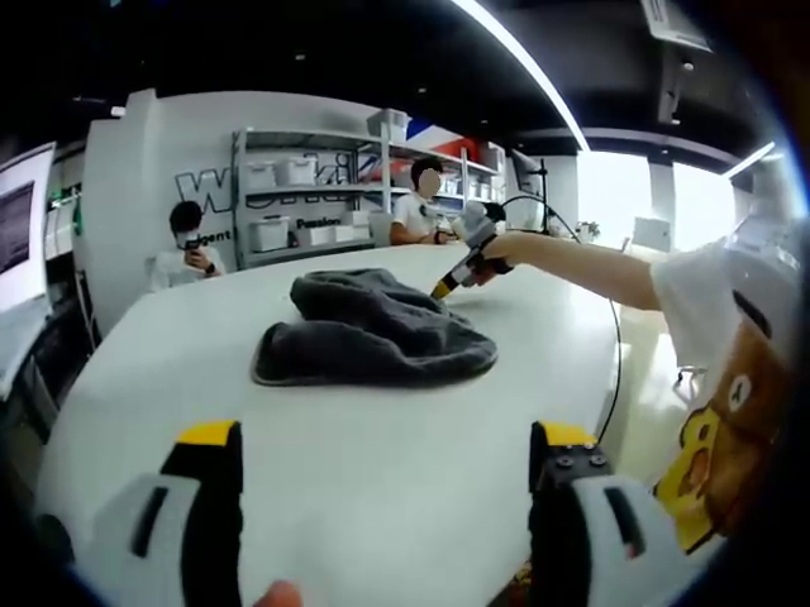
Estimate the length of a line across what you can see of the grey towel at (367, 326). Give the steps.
True size ≈ 26.1 cm
Endpoints: (271, 326), (474, 328)
Apparent size = √((474 - 271)² + (328 - 326)²) = 203 px
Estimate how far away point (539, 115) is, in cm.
342.2
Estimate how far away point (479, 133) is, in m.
4.380
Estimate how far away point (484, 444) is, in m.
0.180
